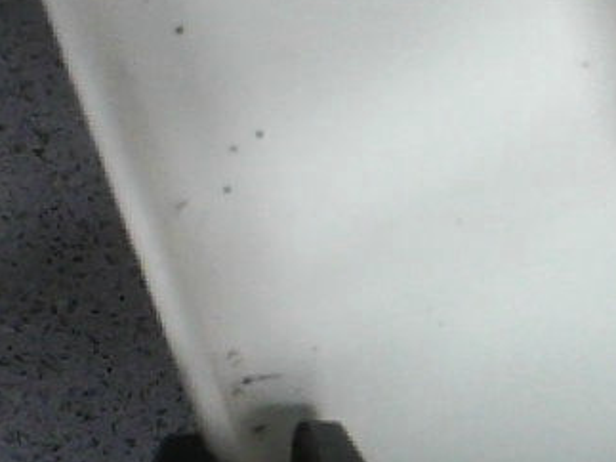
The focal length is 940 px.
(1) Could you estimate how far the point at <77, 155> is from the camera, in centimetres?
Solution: ~24.3 cm
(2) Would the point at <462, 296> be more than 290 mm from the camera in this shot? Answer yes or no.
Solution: no
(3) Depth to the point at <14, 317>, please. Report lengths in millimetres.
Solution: ~236 mm
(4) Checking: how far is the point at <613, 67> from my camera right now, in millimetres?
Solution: ~134 mm
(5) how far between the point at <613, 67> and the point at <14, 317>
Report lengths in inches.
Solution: ~6.3 in
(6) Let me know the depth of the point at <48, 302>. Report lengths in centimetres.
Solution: ~23.8 cm
